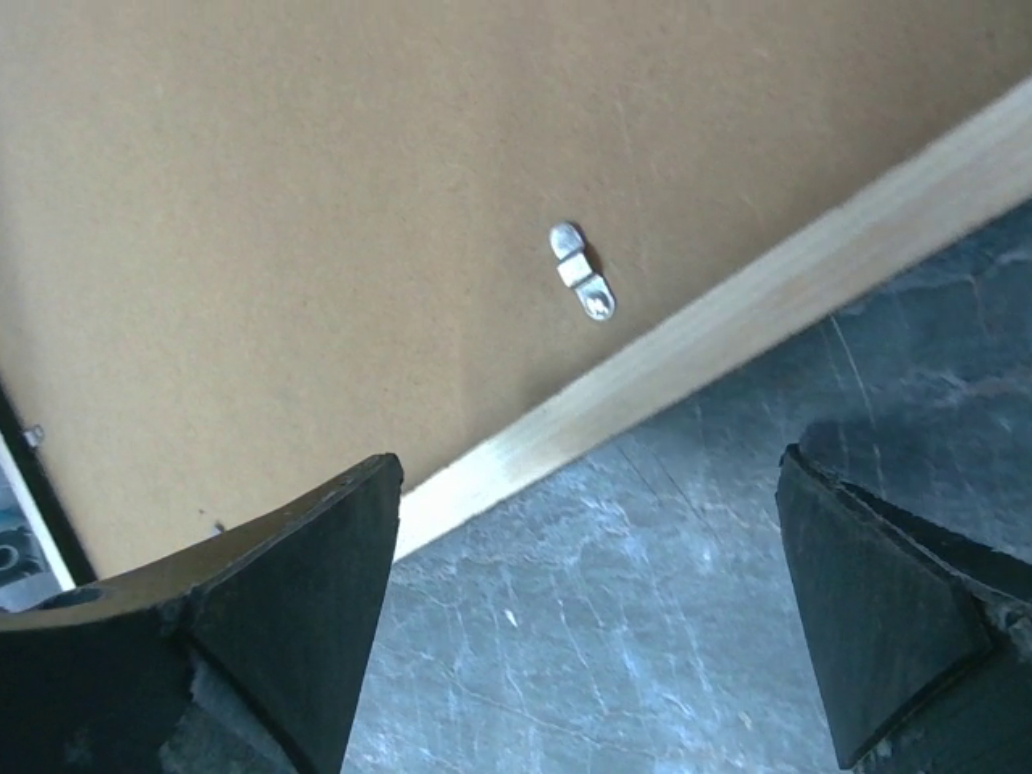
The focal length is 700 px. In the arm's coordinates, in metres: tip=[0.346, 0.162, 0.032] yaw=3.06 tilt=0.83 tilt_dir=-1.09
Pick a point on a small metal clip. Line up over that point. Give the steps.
Small metal clip: at (581, 278)
Where the gripper would land: (639, 439)
Gap right in the image ~ -0.014 m
Gap up in the image ~ 0.039 m
Image right, in the arm's axes = (cos(yaw), sin(yaw)) = (cos(3.06), sin(3.06)) = (-0.997, 0.082)
Image up, in the arm's axes = (-sin(yaw), cos(yaw)) = (-0.082, -0.997)
Move = gap right * image right + gap up * image up = -0.014 * (-0.997, 0.082) + 0.039 * (-0.082, -0.997) = (0.011, -0.040) m
Goal = tip + move = (0.346, 0.162) + (0.011, -0.040) = (0.357, 0.122) m
Distance to move = sqrt(0.011**2 + (-0.040)**2) = 0.041 m
Lined up already (within 0.02 m)? 0.041 >= 0.02, so no
